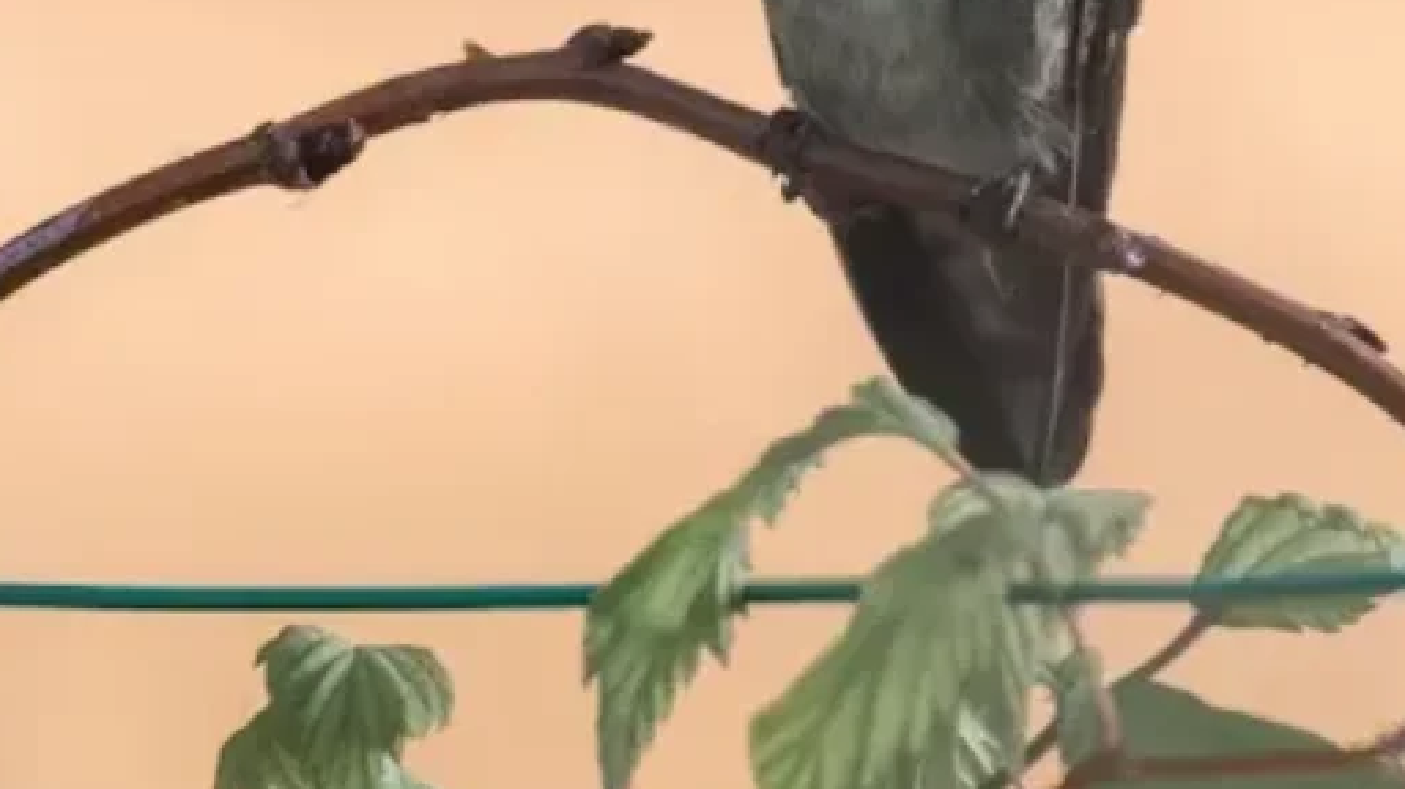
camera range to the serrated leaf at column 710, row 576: 37cm
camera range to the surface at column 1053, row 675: 38cm
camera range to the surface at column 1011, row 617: 37cm
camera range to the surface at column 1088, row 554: 37cm
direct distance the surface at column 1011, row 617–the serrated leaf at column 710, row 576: 2cm
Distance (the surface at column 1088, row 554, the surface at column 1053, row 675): 1cm
